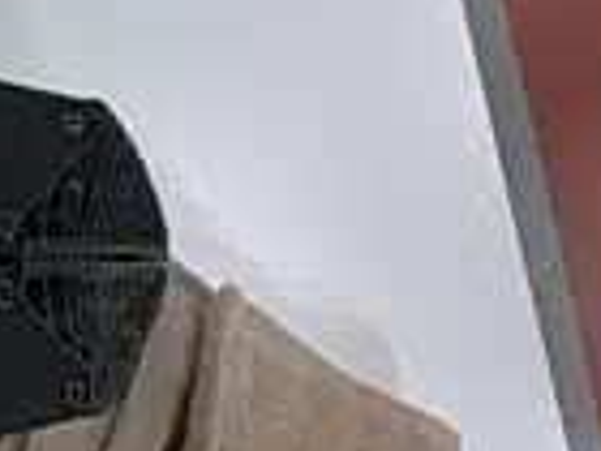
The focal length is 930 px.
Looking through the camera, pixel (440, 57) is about 438 mm away.
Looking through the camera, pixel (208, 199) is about 340 mm away.
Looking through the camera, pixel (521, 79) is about 2229 mm away.
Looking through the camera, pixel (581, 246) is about 2511 mm away.
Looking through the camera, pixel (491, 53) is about 2116 mm away.
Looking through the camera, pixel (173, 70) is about 329 mm away.
